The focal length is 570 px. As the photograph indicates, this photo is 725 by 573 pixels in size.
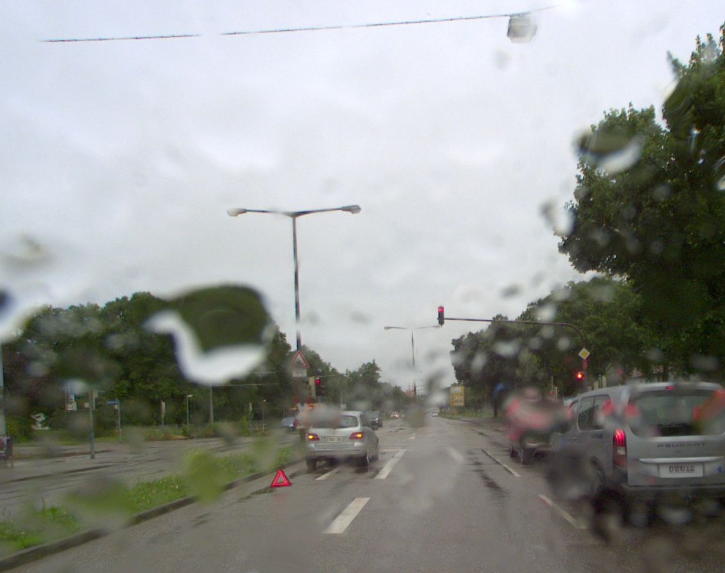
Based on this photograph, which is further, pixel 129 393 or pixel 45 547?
pixel 129 393

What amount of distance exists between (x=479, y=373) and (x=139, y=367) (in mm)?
39827

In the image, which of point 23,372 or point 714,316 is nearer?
point 714,316

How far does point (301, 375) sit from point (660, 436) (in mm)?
19202

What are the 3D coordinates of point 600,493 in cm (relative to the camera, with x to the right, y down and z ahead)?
(303, 256, 662)

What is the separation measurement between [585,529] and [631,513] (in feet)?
1.99

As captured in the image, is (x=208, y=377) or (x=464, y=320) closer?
(x=464, y=320)

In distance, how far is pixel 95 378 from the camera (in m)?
65.5

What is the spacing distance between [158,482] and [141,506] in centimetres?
342

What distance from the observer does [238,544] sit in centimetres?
1058

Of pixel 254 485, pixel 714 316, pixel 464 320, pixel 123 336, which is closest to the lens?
pixel 254 485

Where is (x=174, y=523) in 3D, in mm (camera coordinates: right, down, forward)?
(-2637, 3313, 8057)

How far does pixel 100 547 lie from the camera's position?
22.8 feet

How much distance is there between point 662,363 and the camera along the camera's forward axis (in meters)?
18.6

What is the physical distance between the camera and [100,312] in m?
72.4

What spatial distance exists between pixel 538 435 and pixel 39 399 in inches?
2257

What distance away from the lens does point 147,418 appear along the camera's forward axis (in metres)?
69.4

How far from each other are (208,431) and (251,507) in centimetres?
5769

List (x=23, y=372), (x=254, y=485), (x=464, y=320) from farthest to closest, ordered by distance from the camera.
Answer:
(x=23, y=372)
(x=464, y=320)
(x=254, y=485)

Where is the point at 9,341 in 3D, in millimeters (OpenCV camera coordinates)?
(-44951, 7841, 81730)

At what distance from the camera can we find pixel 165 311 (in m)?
75.5

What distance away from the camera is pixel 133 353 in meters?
71.4

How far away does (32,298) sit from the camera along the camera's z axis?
8667 centimetres
